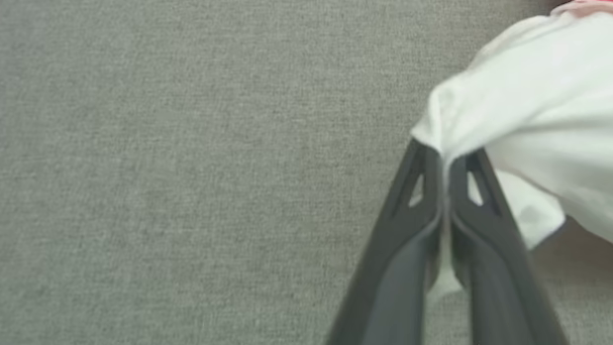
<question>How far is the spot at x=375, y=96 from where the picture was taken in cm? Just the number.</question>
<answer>22.2</answer>
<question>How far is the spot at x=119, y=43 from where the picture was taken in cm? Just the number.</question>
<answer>25.8</answer>
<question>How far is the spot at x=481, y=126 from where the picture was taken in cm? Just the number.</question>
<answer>9.4</answer>
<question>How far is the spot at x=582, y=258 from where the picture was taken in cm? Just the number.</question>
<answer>17.7</answer>
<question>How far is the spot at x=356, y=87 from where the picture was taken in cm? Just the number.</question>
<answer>22.6</answer>
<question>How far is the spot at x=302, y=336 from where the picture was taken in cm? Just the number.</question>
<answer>18.2</answer>
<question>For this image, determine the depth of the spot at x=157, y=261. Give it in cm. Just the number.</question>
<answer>20.1</answer>
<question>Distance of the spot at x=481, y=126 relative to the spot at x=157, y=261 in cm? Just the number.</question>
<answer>14.5</answer>
